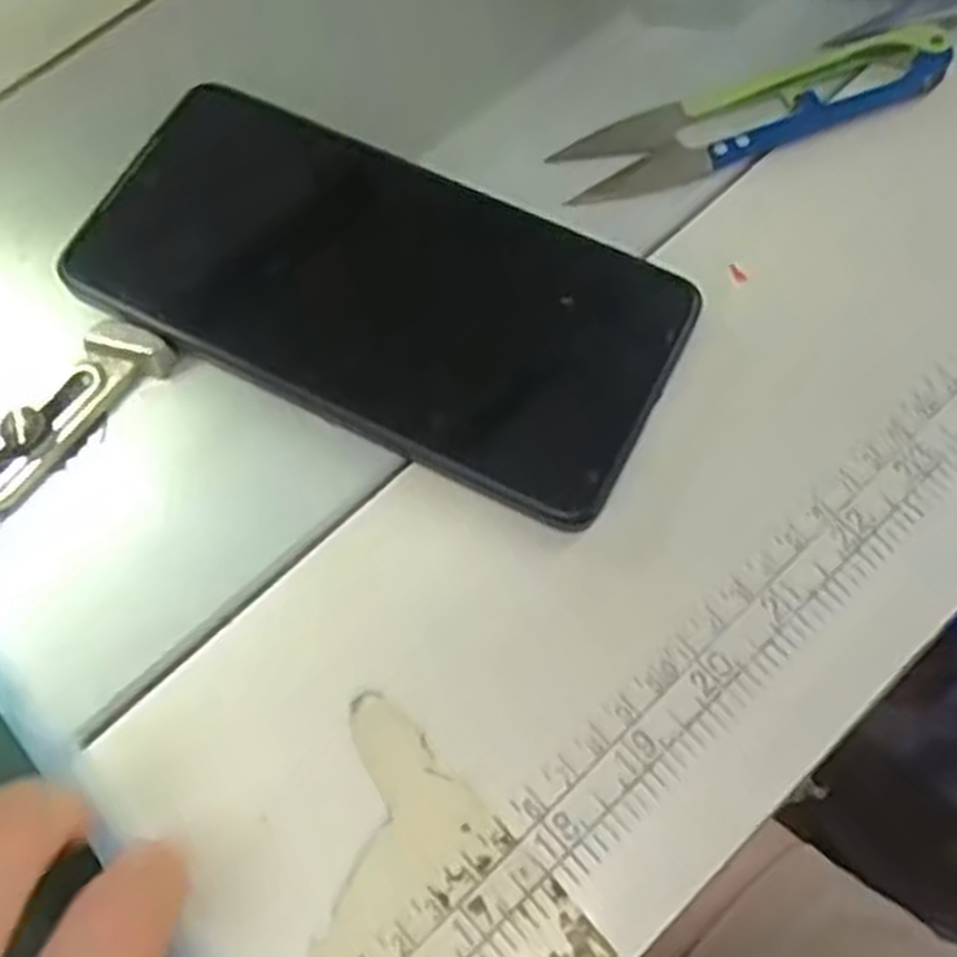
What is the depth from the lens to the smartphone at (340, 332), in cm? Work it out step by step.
Opposite edges: (122, 174), (648, 419)
True size across the line of sight ≈ 15.6 cm
Apparent size = √((648 − 122)² + (419 − 174)²) = 580 px
Focal length ≈ 1000 px
Depth = focal length × true size ÷ apparent size = 1000 × 15.6 ÷ 580 = 26.9 cm
